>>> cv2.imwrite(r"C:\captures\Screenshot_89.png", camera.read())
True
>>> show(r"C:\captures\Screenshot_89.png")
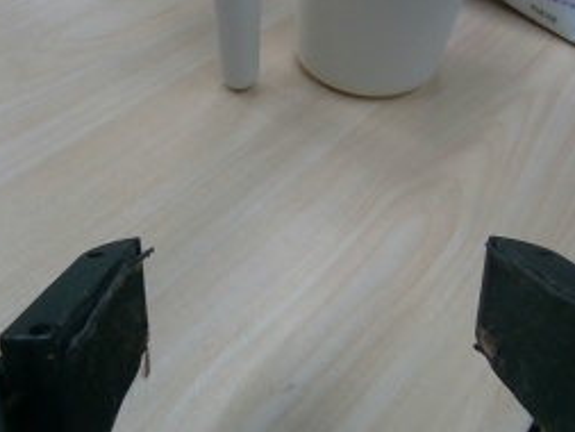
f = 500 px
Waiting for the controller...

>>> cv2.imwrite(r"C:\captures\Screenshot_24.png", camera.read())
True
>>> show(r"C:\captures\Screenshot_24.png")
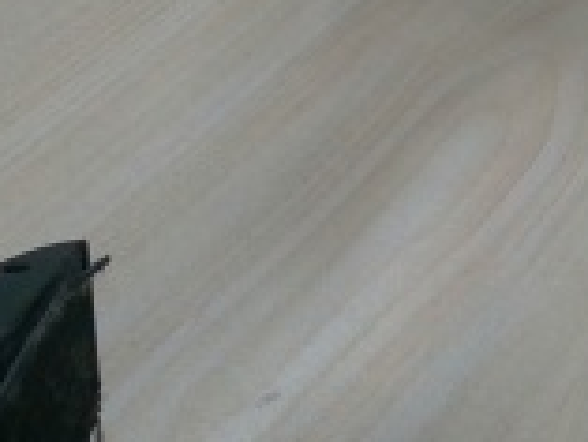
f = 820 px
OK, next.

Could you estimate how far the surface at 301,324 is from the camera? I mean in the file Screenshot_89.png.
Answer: Approx. 6.1 inches.
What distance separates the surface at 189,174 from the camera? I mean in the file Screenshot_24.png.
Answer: Approx. 6.9 inches.
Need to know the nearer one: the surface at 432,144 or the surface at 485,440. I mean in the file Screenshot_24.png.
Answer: The surface at 485,440.
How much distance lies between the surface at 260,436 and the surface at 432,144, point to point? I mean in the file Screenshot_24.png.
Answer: Approx. 3.0 inches.
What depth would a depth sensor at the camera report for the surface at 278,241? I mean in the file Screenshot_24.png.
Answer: Approx. 6.5 inches.
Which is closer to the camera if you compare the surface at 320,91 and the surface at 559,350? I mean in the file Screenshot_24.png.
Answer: The surface at 559,350.
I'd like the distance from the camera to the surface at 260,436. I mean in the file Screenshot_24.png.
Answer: Approx. 5.5 inches.
